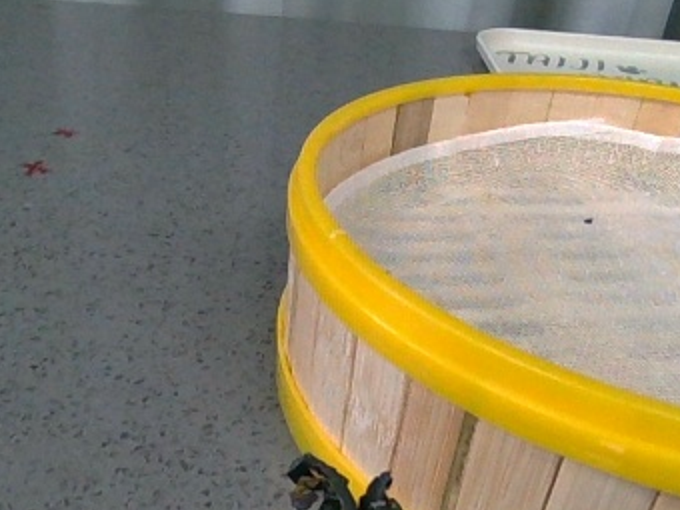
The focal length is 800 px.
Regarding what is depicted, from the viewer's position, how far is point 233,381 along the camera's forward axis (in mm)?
242

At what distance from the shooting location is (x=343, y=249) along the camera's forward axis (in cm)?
18.5

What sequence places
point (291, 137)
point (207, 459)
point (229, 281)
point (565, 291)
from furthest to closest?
point (291, 137)
point (229, 281)
point (565, 291)
point (207, 459)

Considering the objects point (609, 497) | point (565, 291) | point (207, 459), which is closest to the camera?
point (609, 497)

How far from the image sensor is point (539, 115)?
0.33m

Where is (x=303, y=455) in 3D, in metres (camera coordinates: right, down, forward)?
(-0.010, 0.054, 0.212)

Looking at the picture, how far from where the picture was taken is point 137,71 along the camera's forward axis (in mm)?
537

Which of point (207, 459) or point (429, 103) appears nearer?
point (207, 459)

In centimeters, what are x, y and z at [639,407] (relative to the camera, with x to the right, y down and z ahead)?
(5.3, 2.7, 14.4)

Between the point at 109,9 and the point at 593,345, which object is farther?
the point at 109,9

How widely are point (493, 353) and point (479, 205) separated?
0.15 meters

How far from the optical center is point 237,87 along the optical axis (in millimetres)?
516

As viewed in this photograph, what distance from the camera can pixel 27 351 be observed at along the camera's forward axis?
0.803 feet

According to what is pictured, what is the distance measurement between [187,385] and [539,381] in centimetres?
12.2

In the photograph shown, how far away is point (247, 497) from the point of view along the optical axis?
20.0 centimetres

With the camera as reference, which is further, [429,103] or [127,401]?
[429,103]

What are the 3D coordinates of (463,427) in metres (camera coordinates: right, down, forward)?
(0.025, 0.035, 0.162)

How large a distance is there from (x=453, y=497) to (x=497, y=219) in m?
0.14

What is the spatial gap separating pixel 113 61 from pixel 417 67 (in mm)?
215

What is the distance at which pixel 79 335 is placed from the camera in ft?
0.84

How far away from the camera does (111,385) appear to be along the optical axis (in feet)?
0.77

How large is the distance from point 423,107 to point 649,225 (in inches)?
3.68

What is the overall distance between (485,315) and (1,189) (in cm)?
22.8
